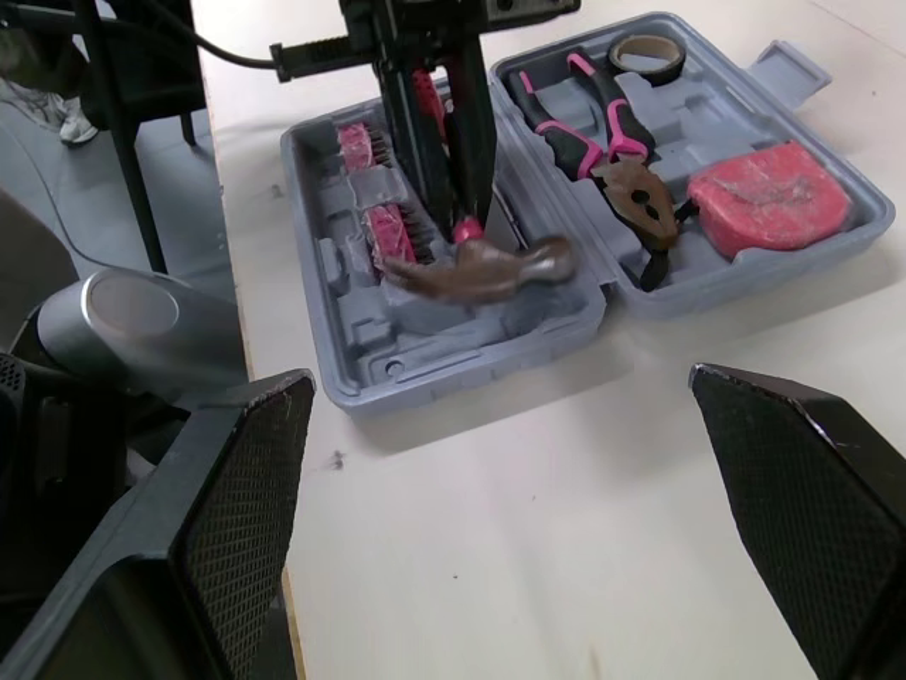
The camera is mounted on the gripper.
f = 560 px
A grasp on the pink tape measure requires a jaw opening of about 5.9 centimeters.
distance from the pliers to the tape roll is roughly 9.8 centimeters
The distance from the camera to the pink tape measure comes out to 24.1 centimeters.
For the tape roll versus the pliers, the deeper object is the tape roll.
